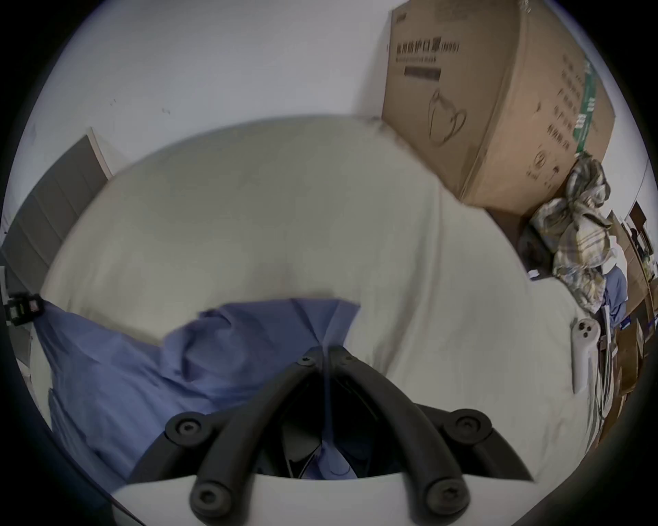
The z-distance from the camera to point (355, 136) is 16.7 inches.
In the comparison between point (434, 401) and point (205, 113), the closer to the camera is point (434, 401).
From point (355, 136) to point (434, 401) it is 21.0 inches.
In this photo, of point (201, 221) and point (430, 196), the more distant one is point (430, 196).
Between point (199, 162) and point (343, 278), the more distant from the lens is point (199, 162).
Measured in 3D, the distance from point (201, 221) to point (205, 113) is 28.8 inches.
